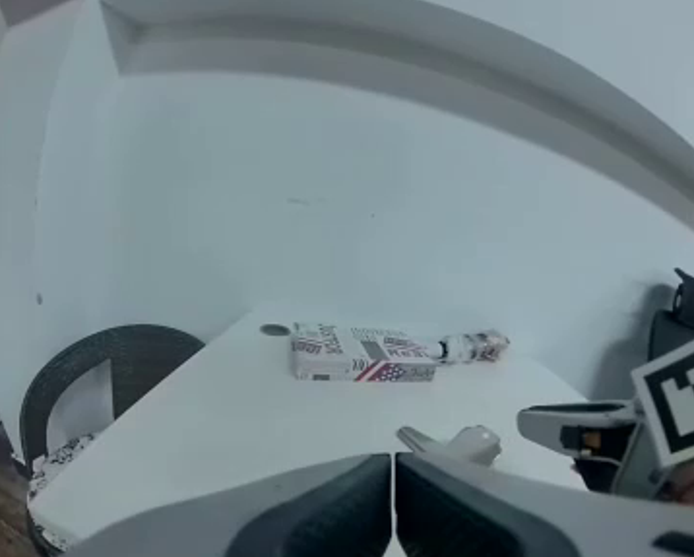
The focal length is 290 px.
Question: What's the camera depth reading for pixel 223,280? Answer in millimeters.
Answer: 712

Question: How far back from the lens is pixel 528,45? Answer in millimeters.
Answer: 472

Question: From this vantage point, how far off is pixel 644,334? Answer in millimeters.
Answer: 696

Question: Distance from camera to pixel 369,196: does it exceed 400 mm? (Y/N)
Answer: Y

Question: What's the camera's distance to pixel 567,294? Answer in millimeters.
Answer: 689

